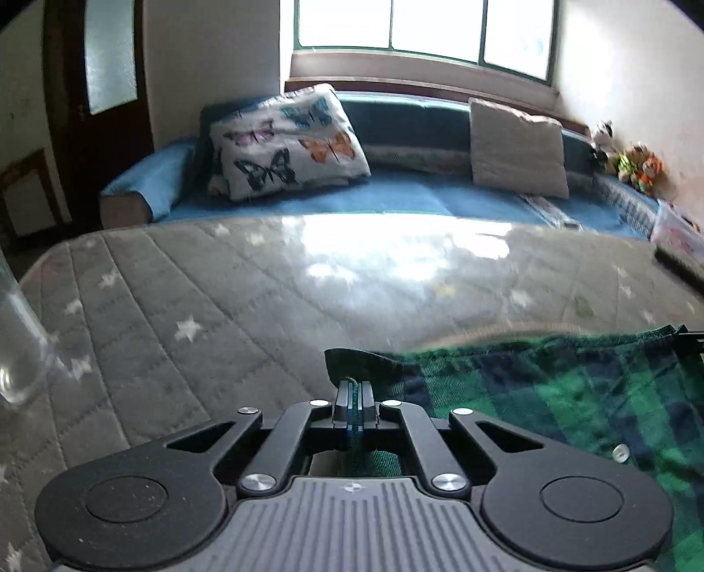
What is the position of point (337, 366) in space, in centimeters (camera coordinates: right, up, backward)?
(-1.0, -3.3, -19.3)

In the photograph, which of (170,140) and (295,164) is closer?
(295,164)

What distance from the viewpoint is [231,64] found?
1.257 meters

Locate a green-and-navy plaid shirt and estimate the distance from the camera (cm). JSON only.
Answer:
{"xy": [550, 396], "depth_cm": 19.2}

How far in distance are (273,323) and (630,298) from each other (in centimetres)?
39.2

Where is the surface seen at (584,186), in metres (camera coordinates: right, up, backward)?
(1.409, 0.757, -1.545)

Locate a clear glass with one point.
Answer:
(18, 335)

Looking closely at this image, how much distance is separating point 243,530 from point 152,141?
83.19 inches

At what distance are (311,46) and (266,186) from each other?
1.493 m

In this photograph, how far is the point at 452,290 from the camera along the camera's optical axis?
0.911ft

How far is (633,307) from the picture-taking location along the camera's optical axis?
0.899 ft

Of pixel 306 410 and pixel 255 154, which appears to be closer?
pixel 306 410

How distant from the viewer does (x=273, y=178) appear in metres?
1.184

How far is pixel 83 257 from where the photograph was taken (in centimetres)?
31.0

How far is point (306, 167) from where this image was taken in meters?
1.220

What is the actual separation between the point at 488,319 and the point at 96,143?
8.355 ft

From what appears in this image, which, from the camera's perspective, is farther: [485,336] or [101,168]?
[101,168]

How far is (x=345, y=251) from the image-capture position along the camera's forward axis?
0.318 m

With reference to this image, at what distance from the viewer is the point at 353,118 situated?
1407 mm
